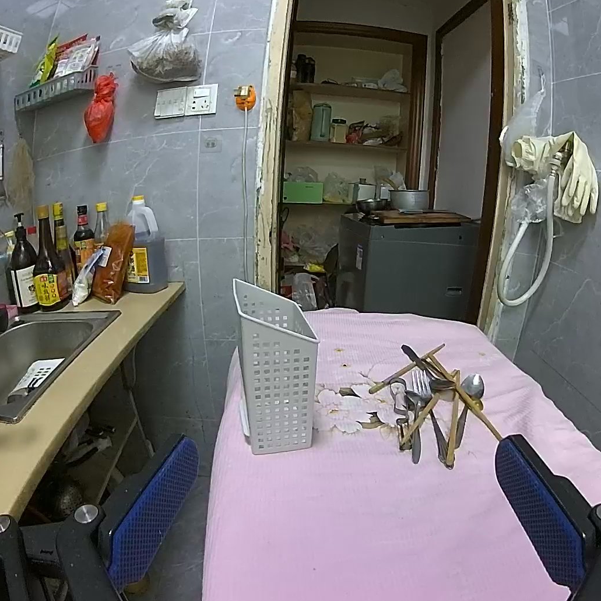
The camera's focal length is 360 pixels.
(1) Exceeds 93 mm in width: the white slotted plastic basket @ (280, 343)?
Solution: nope
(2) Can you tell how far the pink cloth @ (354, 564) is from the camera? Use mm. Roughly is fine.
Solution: 258 mm
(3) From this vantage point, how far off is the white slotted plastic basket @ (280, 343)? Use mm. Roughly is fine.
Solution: 324 mm
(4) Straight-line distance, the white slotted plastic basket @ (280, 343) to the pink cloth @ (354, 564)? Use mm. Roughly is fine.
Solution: 208 mm
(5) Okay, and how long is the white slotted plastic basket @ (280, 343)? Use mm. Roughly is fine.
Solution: 182 mm
